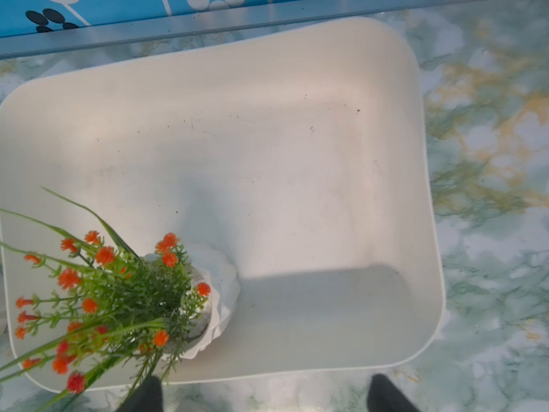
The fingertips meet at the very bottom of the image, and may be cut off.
I want to touch the shallow cream-white plastic storage box near [274, 154]. How should I move, in my own frame, in inches? Answer in a sentence.
Answer:
The end effector reaches the shallow cream-white plastic storage box near [274, 154] with its fingertips after moving 0.6in to the right, 1.1in up and 9.3in forward.
